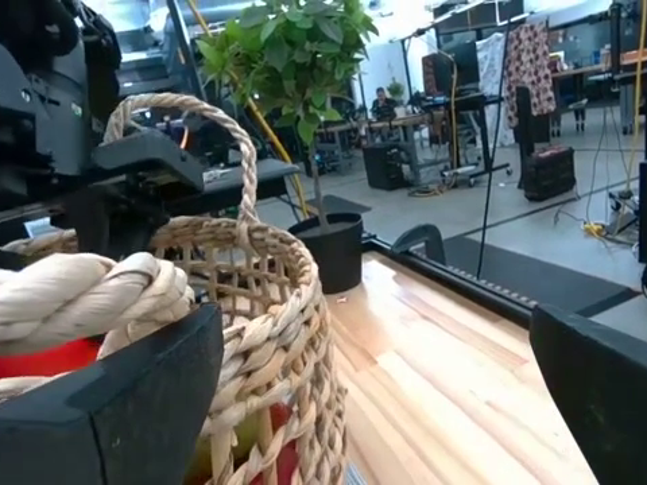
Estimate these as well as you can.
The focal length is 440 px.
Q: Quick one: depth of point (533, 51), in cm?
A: 402.5
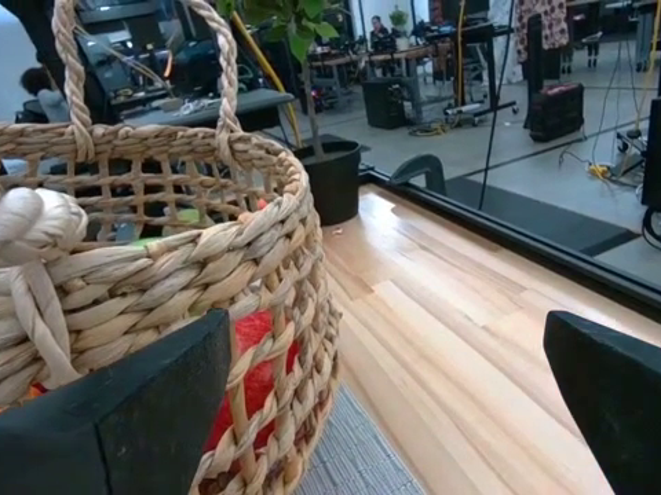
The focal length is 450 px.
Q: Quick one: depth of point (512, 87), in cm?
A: 555.5
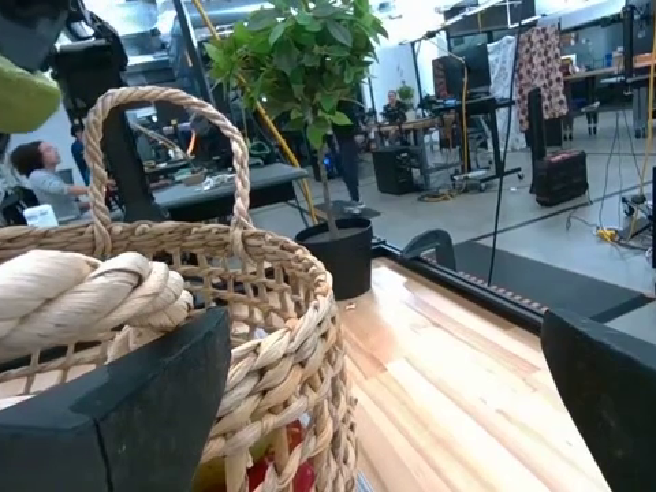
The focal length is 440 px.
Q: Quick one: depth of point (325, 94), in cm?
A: 59.6
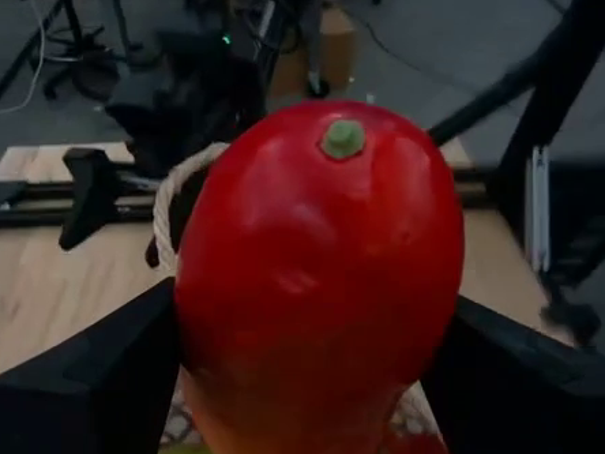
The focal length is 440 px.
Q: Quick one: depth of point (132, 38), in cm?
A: 230.0
